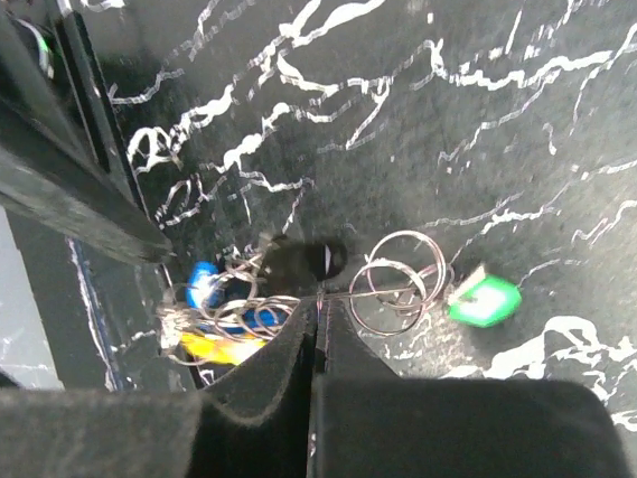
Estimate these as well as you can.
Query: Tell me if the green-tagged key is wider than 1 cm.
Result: yes
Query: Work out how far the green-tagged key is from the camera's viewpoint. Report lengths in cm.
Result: approx. 22 cm
